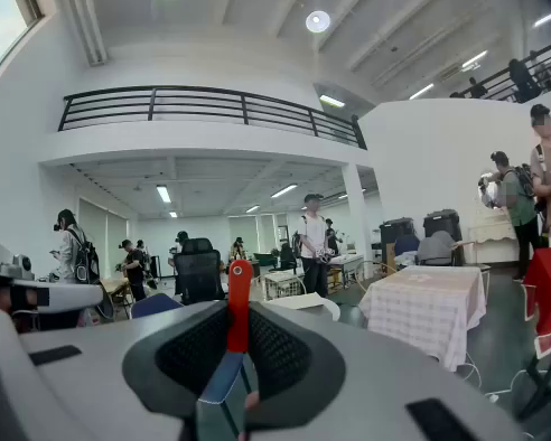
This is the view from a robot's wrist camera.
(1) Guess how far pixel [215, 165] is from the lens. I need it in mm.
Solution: 3144 mm
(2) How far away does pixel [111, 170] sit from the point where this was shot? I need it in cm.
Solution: 219.9 cm
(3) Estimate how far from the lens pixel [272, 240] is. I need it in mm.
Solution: 6487 mm
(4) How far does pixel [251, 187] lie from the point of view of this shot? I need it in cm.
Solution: 464.0 cm
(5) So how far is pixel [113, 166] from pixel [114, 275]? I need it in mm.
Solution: 3681 mm
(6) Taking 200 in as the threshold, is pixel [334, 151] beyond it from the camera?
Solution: no
